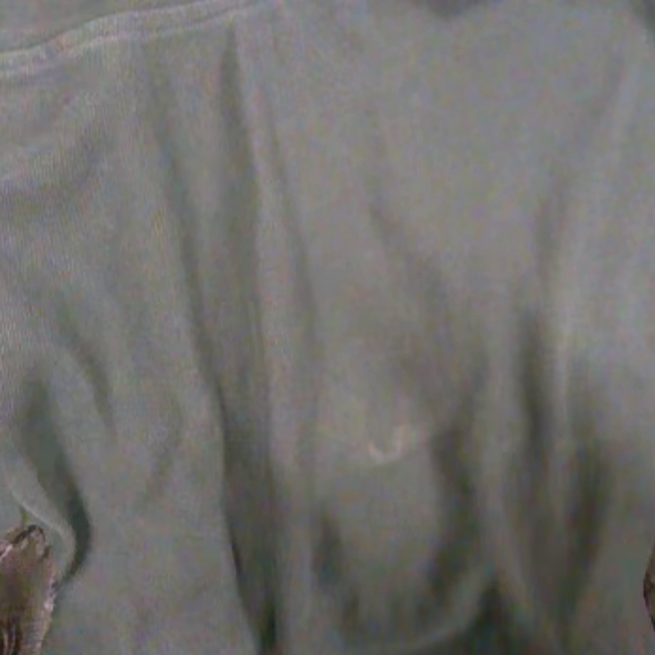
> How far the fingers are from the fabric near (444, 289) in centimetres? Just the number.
16.7
